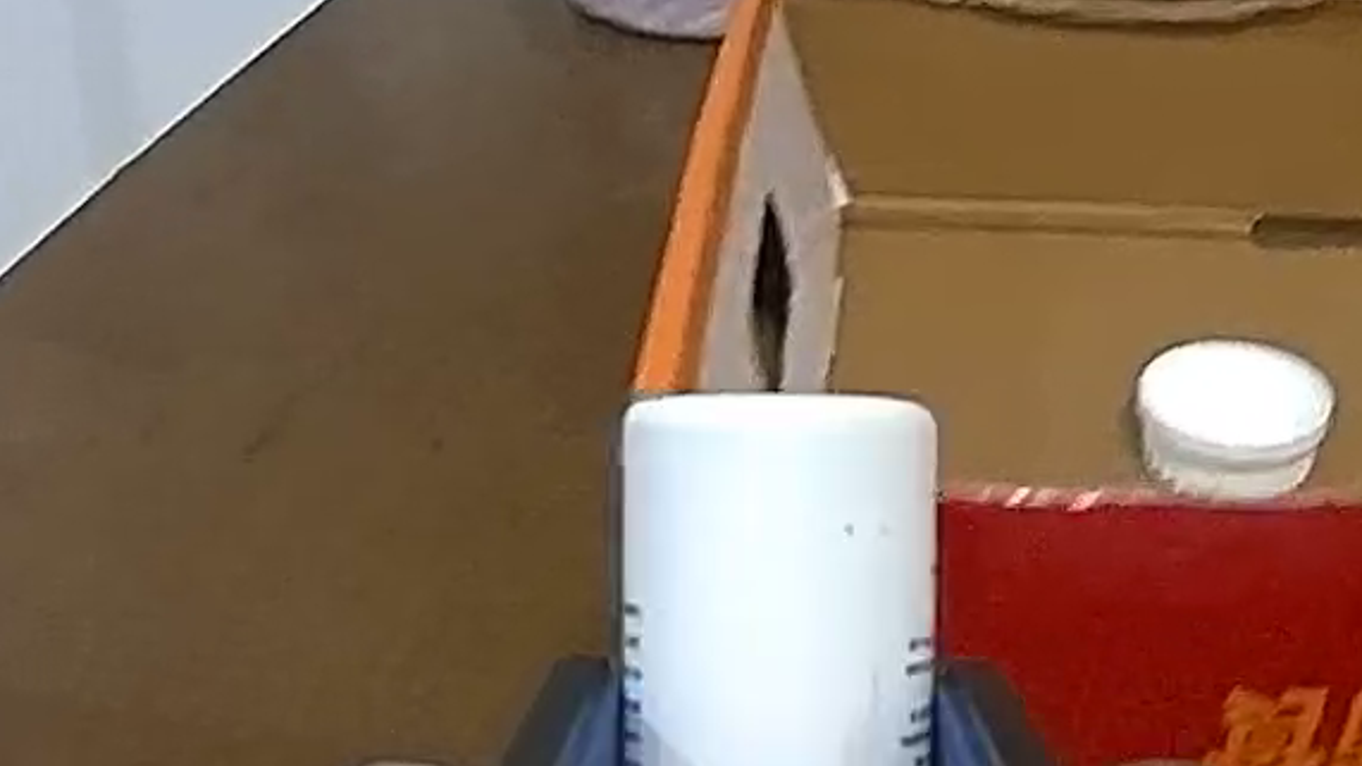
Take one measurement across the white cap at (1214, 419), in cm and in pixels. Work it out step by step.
Real size ≈ 4.3 cm
Opposite edges: (1134, 419), (1332, 419)
Apparent size = 1332 - 1134 = 198 px
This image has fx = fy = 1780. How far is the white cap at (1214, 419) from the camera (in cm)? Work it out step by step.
Depth = focal length × real size / apparent size = 1780 × 4.3 / 198 = 38.7 cm
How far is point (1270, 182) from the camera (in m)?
0.471
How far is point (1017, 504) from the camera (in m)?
0.247
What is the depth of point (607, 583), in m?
0.347
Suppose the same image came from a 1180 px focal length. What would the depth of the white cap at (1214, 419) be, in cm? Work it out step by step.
Depth = focal length × real size / apparent size = 1180 × 4.3 / 198 = 25.6 cm
